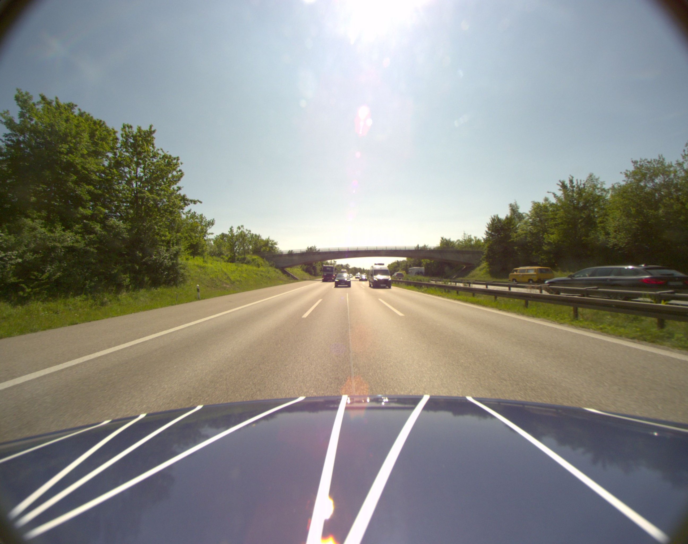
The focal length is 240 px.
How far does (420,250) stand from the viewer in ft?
206

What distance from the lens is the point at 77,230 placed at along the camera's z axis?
12.9m

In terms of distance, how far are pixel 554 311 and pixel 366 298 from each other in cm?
949

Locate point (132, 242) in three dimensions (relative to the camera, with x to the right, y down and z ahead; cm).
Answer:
(-1449, -216, 1643)

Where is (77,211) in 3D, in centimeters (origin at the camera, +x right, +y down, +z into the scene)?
(-1506, -355, 1359)

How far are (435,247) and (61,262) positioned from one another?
2502 inches

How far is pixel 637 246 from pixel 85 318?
47062 millimetres

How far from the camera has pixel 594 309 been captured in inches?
255

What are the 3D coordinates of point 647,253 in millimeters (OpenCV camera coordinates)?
(31237, -2237, 24961)

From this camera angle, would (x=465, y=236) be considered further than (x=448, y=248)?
Yes

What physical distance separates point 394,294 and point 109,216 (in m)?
19.7

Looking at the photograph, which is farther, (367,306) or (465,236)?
(465,236)

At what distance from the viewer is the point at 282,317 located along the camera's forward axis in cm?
950

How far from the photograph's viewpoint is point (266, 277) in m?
42.2

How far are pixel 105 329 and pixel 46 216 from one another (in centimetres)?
1057

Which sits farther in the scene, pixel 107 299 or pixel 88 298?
pixel 107 299

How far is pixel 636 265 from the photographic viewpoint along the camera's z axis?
26.2 metres

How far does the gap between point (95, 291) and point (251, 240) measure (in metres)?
49.8

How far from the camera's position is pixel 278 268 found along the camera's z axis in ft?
201

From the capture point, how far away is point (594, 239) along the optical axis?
2928cm

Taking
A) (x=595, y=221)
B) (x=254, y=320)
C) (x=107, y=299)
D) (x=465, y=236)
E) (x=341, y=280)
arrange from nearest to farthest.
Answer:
(x=254, y=320) → (x=107, y=299) → (x=341, y=280) → (x=595, y=221) → (x=465, y=236)

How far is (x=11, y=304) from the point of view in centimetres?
1009

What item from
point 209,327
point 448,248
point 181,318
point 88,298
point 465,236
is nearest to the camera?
point 209,327
